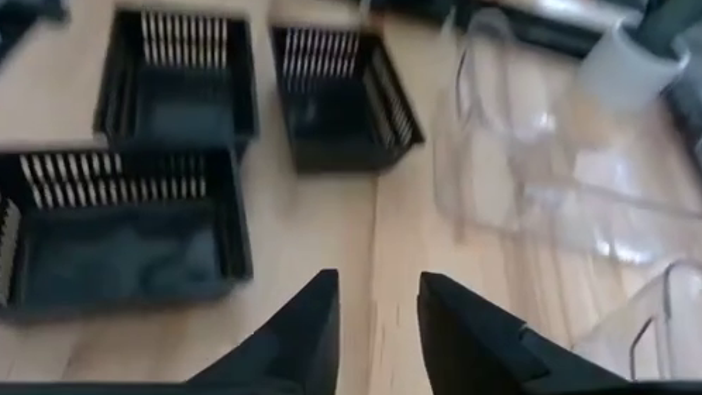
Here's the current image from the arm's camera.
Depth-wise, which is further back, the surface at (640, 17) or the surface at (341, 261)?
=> the surface at (640, 17)
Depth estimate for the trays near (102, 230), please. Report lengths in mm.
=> 313 mm
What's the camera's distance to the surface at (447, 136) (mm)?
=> 469 mm
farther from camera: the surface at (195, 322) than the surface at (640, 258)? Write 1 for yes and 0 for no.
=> 0
